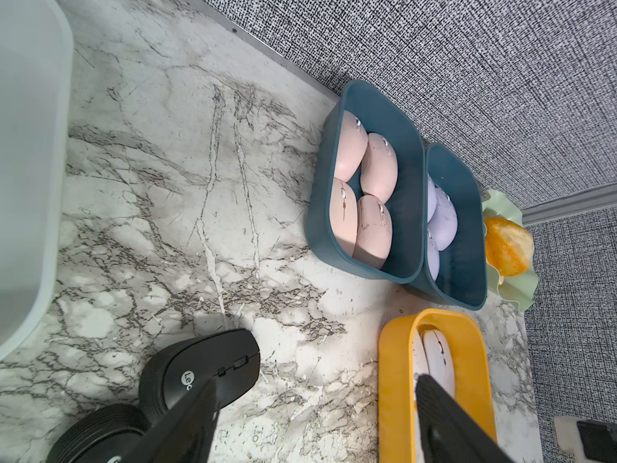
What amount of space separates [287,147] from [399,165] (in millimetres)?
183

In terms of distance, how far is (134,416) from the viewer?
0.629 feet

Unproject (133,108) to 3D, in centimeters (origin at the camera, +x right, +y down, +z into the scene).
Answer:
(-16.5, -10.8, 25.3)

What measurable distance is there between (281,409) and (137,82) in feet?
1.093

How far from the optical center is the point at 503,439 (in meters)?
0.462

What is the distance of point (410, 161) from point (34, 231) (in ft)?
1.390

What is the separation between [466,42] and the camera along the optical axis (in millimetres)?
365

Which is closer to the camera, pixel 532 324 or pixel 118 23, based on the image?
pixel 118 23

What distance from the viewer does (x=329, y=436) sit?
0.940 feet

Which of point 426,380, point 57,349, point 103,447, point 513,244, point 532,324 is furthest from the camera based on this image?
point 532,324

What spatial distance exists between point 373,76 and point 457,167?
0.200 m

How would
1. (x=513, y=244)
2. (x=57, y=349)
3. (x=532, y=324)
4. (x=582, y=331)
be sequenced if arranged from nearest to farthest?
(x=57, y=349) → (x=513, y=244) → (x=582, y=331) → (x=532, y=324)

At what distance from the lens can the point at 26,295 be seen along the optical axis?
188mm

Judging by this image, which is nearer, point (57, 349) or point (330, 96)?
point (57, 349)

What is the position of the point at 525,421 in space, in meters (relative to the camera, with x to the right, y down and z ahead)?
(0.436, 0.358, 0.519)

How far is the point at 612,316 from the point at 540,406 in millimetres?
238

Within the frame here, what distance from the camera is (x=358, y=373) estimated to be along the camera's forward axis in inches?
12.79

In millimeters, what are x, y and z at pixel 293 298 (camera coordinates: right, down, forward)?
(-16, 72, 299)

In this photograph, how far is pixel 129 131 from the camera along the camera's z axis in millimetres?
247

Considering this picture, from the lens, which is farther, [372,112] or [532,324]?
[532,324]

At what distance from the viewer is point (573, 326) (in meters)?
0.586

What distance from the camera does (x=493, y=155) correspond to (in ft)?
1.792

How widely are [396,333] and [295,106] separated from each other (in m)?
0.306
